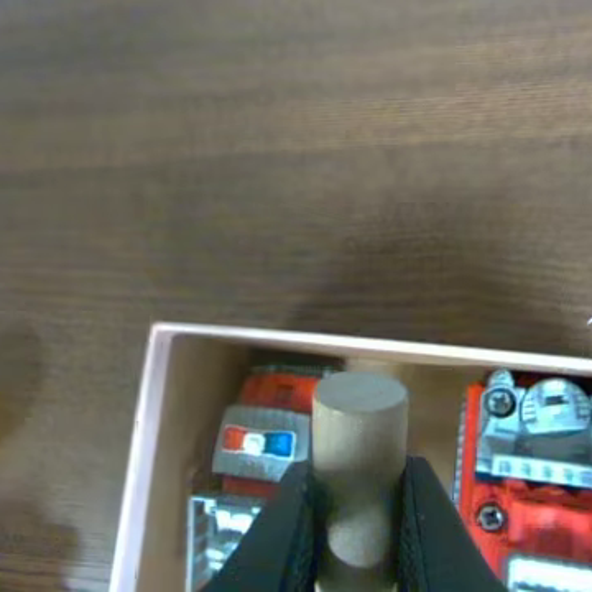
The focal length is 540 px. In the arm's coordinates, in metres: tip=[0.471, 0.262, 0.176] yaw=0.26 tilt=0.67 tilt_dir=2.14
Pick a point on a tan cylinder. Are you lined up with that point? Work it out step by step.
Tan cylinder: at (360, 436)
Spot straight below the gripper: (341, 489)
Offset right in the image ≈ 0.007 m
Offset up in the image ≈ 0.011 m
Image right, in the arm's axes = (cos(yaw), sin(yaw)) = (cos(0.26), sin(0.26)) = (0.966, 0.257)
Image up, in the arm's axes = (-sin(yaw), cos(yaw)) = (-0.257, 0.966)
Move = offset right · image right + offset up · image up = 0.007 · (0.966, 0.257) + 0.011 · (-0.257, 0.966) = (0.004, 0.012) m
Goal = tip + move = (0.471, 0.262) + (0.004, 0.012) = (0.475, 0.274) m
Length of the move = √(0.004² + 0.012²) = 0.013 m
Lined up (within 0.02 m)? 0.013 < 0.02, so yes
